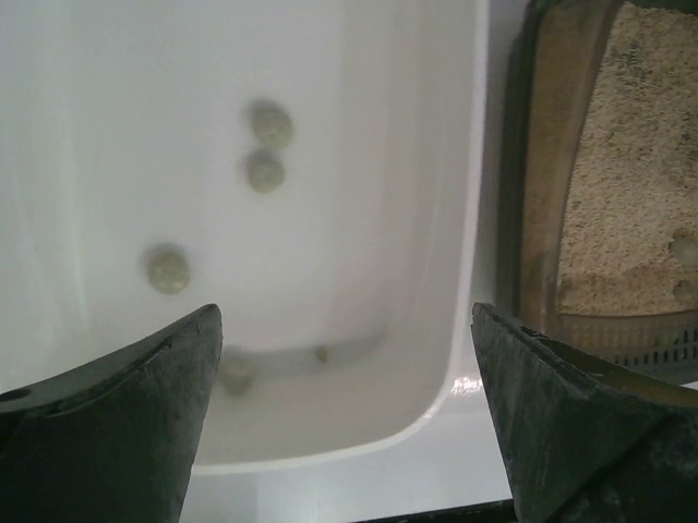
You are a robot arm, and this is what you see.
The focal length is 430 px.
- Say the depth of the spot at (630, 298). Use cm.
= 41.2
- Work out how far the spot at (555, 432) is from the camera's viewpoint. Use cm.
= 8.8
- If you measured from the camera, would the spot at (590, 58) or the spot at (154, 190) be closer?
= spot at (590, 58)
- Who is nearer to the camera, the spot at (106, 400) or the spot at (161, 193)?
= spot at (106, 400)
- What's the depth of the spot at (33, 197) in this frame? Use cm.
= 32.9
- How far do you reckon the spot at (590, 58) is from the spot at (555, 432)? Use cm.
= 29.2
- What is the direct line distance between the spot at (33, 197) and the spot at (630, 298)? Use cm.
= 53.7
